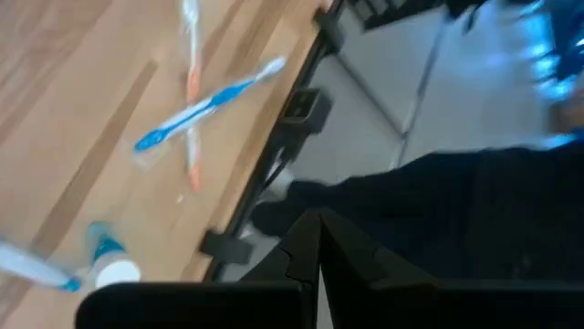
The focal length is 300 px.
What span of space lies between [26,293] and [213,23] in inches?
10.66

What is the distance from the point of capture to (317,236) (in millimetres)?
80

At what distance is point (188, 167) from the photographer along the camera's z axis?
0.920 feet

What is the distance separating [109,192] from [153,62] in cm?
11.7

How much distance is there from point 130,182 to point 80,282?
0.280 feet

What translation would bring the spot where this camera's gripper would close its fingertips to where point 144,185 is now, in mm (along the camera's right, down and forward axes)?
(-141, -4, 148)

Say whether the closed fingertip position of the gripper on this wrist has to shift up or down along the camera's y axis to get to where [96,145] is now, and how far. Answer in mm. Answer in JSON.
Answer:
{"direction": "up", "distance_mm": 36}

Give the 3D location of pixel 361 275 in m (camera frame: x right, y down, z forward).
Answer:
(0.014, 0.022, 0.060)

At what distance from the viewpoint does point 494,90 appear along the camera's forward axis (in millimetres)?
3160

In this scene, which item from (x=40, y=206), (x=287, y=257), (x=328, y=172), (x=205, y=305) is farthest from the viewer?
(x=328, y=172)

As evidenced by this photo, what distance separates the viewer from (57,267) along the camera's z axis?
0.220 metres

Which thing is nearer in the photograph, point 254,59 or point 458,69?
point 254,59

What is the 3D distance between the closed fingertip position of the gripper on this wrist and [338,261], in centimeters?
3.3

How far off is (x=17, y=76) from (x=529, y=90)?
4882 millimetres

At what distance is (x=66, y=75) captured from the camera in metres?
0.218

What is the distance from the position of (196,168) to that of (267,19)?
185mm

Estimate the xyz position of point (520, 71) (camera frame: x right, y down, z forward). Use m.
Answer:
(2.778, -1.171, 3.582)

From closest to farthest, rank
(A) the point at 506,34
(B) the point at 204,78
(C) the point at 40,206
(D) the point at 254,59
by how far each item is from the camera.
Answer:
(C) the point at 40,206 < (B) the point at 204,78 < (D) the point at 254,59 < (A) the point at 506,34

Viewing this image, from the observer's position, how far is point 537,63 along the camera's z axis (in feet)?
12.700

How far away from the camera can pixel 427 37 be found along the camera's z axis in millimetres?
2241

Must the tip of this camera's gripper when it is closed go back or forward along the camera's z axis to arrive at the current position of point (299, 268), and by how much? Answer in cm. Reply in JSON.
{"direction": "back", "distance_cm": 4.7}

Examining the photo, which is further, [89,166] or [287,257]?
[89,166]

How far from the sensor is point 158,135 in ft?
0.797

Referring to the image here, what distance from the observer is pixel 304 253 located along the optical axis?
0.228 ft

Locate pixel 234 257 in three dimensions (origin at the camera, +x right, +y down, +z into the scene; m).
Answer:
(-0.062, 0.094, 0.311)

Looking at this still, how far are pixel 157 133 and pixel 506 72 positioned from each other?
4.137 meters

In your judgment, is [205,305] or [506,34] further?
[506,34]
